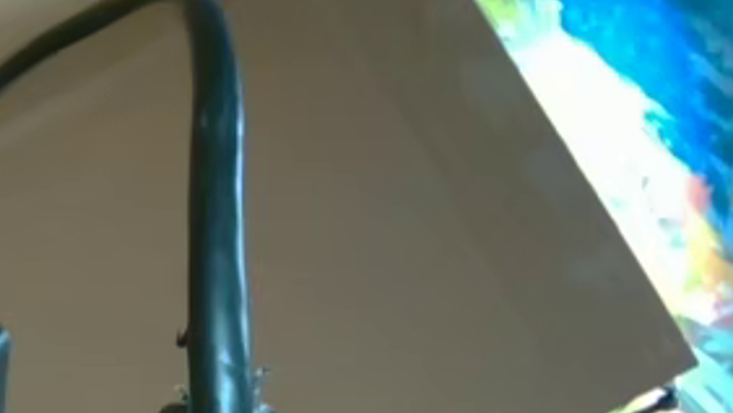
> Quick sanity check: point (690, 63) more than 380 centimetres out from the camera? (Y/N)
N
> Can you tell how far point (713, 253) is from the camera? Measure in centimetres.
About 246.8 centimetres
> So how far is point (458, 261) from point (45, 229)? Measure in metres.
About 0.514 metres
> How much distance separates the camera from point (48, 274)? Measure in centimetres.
About 103.8 centimetres
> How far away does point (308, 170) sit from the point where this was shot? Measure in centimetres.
About 100.2 centimetres
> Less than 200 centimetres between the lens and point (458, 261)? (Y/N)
Y
